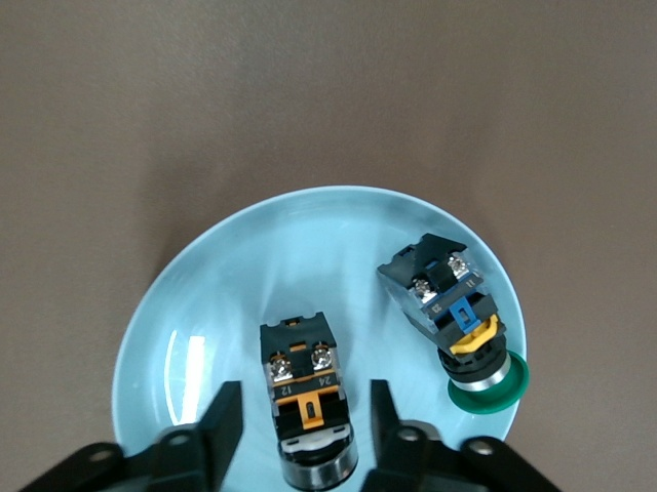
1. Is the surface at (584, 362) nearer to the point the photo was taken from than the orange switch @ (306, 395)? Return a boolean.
false
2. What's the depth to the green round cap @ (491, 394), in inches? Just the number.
7
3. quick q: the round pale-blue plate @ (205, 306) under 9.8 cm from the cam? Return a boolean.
false
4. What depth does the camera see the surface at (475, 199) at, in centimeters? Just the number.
19
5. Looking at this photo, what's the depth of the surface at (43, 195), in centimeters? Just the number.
15
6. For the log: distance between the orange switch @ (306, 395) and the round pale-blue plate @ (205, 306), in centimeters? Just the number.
6
